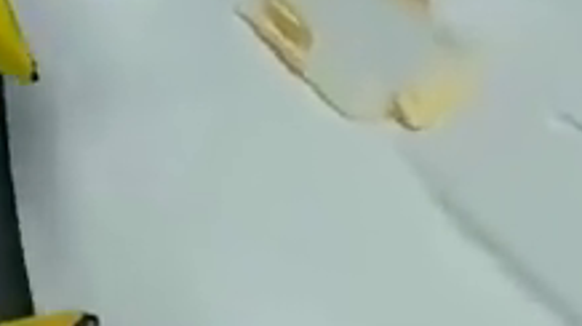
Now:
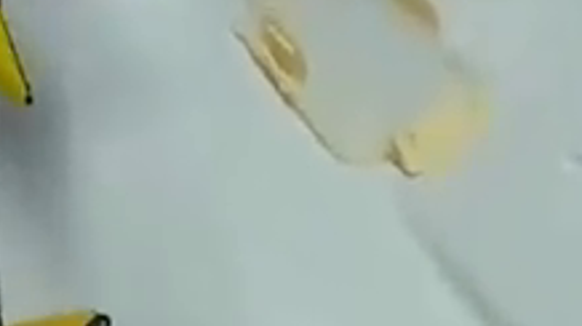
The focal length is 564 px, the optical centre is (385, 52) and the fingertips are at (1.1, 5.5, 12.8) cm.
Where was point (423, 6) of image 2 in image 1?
out of view
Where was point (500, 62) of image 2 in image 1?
[489, 36]
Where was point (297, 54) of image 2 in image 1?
[303, 26]
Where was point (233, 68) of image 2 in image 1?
[237, 43]
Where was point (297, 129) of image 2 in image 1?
[303, 93]
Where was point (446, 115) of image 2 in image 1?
[441, 80]
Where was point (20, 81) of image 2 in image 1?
[25, 59]
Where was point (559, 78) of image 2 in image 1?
[544, 49]
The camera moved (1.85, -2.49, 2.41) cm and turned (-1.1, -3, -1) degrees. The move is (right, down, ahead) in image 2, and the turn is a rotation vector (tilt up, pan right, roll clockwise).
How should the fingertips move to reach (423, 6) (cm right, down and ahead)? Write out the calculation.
Same point in image 1: out of view, so can't triangulate
Estimated depth ≈ 36.5 cm
Right of the camera = (x − centre x) × depth / focal length = (423 − 385) × 36.5 / 564 = 2.5 cm
Down from the camera = (y − centre y) × depth / focal length = (6 − 52) × 36.5 / 564 = -3.0 cm
Offset = (right, down, depth) − fingertips = (2.5, -3.0, 36.5) − (1.1, 5.5, 12.8) = (1.4, -8.5, 23.7) cm
Between the fingers? no
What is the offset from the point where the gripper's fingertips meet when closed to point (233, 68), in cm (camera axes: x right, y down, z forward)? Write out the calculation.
Same point in image 1: (237, 43)
Lens distortion: small
Without the rotation = (237, 43) rotated by (1.1, 3, 1) degrees = (268, 30)
Shift in y = 30 − 68 = -38 px
Pixels from centre = 30 − 52 = -22 px
Depth = (focal length × move down − pixels from centre × move ahead) / shift = (564 × (-2.49) − (-22) × 2.41) / (-38) = (-1404.36 − (-53.02)) / (-38) = -1351.34 / (-38) = 35.6 cm
Right of the camera ≈ -9.8 cm
Down from the camera ≈ 1.0 cm
Offset = (right, down, depth) − fingertips = (-9.8, 1.0, 35.6) − (1.1, 5.5, 12.8) = (-10.9, -4.5, 22.8) cm
Between the fingers? no
